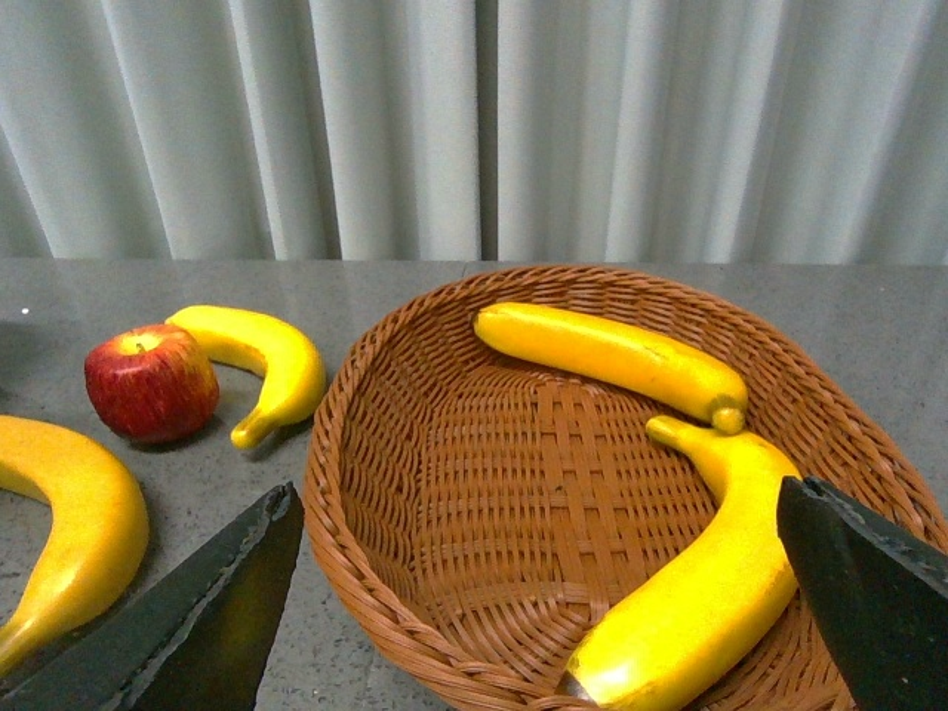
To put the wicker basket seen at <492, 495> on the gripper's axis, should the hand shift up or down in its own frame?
For pointing at the wicker basket seen at <492, 495>, the required vertical shift in gripper coordinates is down.

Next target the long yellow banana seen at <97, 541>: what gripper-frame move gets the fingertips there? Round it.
About 18 cm to the left, 13 cm down and 11 cm forward.

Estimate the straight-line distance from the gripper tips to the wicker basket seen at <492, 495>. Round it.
roughly 22 cm

